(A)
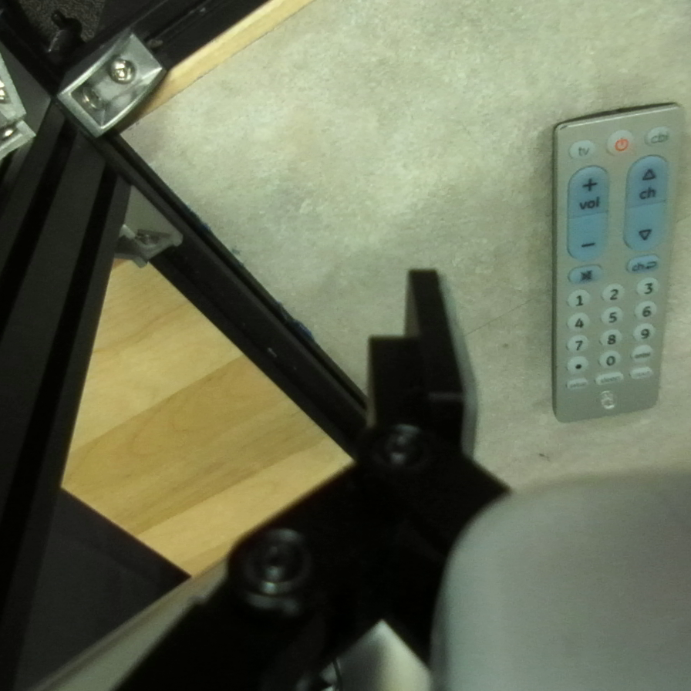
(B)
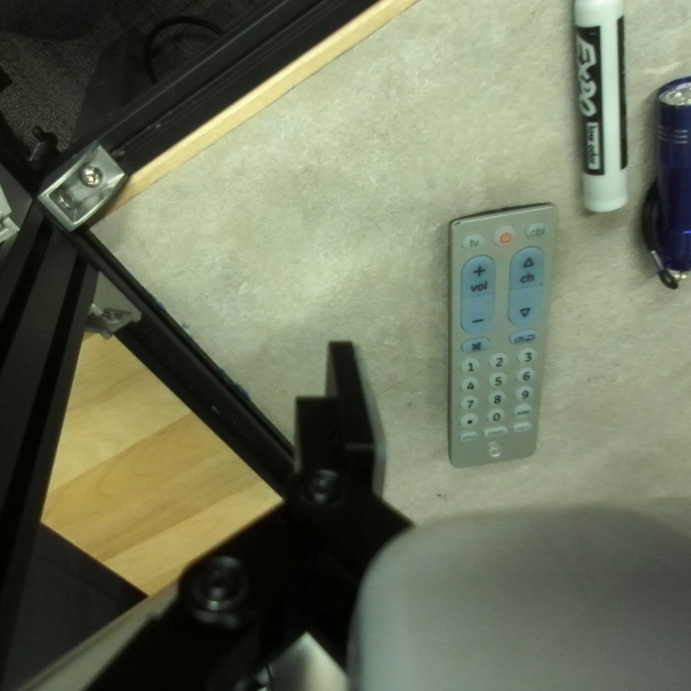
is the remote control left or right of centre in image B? right
